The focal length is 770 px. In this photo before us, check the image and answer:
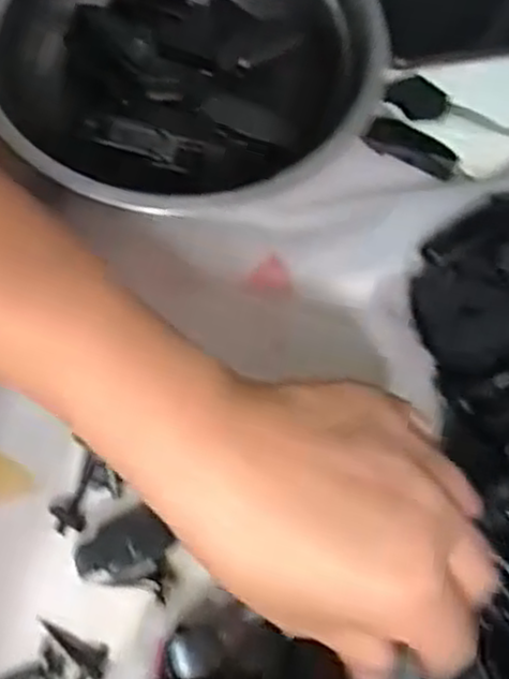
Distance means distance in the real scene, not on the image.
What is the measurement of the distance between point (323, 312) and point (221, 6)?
0.18 metres

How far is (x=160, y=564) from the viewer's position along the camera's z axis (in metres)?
0.34

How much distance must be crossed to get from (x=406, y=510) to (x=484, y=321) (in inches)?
5.96

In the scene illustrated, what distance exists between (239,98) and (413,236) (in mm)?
111

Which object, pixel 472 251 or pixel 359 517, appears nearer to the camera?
pixel 359 517

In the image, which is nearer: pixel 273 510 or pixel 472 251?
pixel 273 510

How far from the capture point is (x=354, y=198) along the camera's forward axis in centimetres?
40.2

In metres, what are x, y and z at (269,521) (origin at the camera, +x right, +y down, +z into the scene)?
(0.003, 0.053, 0.248)

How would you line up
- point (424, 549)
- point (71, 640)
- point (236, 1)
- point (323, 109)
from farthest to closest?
1. point (236, 1)
2. point (323, 109)
3. point (71, 640)
4. point (424, 549)

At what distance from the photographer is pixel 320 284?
38.9 cm

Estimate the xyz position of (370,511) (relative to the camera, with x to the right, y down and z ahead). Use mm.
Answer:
(32, 48, 247)

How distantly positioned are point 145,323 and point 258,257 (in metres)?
0.13

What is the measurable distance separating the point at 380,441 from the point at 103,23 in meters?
0.28

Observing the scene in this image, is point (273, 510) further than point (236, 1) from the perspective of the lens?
No

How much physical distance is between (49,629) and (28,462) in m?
0.07

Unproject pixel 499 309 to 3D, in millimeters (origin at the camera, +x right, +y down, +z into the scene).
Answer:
(109, -17, 375)

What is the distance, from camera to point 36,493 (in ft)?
1.08

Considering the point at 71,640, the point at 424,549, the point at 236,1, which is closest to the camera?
the point at 424,549

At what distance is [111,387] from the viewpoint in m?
0.25

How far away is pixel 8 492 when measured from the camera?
0.33 meters

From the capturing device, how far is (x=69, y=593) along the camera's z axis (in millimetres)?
332

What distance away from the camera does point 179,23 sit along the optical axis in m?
0.41

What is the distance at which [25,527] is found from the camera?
328 millimetres
